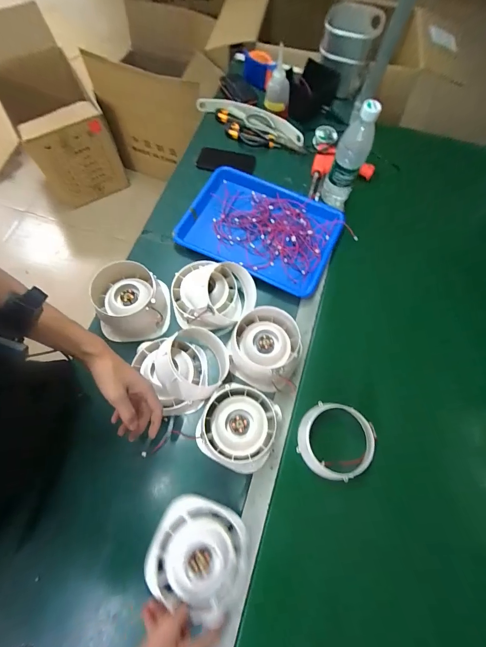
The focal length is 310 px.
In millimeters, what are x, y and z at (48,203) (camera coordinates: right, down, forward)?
(-990, -614, 1585)

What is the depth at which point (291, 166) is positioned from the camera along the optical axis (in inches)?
31.26

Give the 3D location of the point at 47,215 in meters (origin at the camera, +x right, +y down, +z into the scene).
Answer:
(-1.014, -0.558, 1.612)

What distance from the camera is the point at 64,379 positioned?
1.674ft

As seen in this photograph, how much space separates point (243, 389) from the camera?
0.559 metres

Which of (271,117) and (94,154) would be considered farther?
(94,154)

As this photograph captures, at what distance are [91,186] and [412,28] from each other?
1.472m

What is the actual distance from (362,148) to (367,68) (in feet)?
1.176

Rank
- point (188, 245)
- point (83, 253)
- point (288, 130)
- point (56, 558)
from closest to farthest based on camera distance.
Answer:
point (56, 558), point (188, 245), point (288, 130), point (83, 253)

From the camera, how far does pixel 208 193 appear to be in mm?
740

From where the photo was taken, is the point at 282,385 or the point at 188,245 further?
the point at 188,245

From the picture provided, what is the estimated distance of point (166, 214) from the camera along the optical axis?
73.0 centimetres

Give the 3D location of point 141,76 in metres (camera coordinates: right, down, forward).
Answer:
(-0.384, -0.934, 1.176)

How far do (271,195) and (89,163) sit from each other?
113.0 centimetres

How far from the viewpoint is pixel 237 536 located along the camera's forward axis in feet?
1.572

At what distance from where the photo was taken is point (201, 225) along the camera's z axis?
0.723 metres

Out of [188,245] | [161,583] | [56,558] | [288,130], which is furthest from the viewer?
[288,130]

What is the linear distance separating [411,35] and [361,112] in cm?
94.0

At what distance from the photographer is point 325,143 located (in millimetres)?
791

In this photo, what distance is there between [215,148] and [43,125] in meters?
0.981

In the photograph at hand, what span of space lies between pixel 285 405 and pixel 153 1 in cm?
177.2

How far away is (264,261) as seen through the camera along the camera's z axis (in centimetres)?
69.1

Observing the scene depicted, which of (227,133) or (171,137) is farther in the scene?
(171,137)
